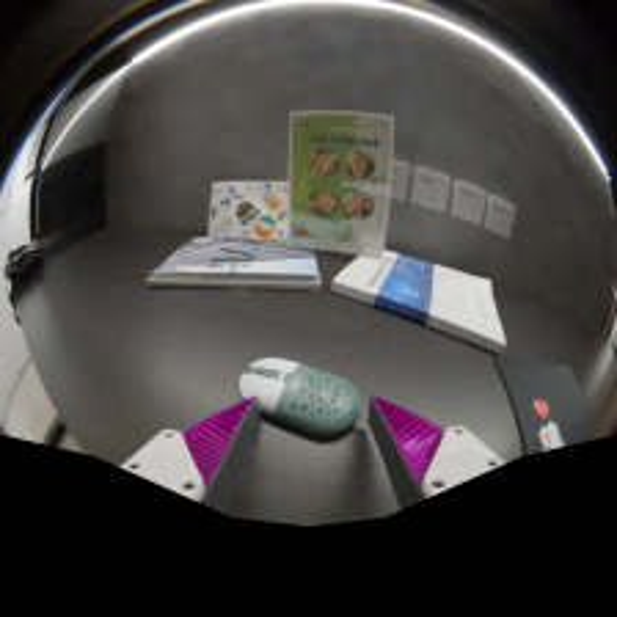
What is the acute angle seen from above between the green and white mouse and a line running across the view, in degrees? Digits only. 19
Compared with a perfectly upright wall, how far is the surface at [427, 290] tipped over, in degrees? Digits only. 88
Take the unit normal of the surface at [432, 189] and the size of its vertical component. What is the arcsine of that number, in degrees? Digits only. 0
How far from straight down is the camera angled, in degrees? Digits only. 58
